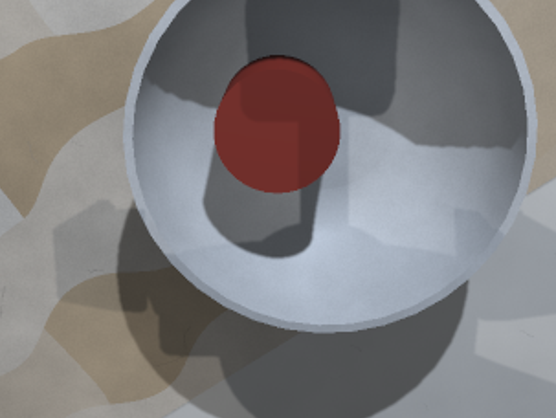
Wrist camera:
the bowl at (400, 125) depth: 11 inches
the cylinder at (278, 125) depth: 10 inches
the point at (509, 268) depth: 12 inches
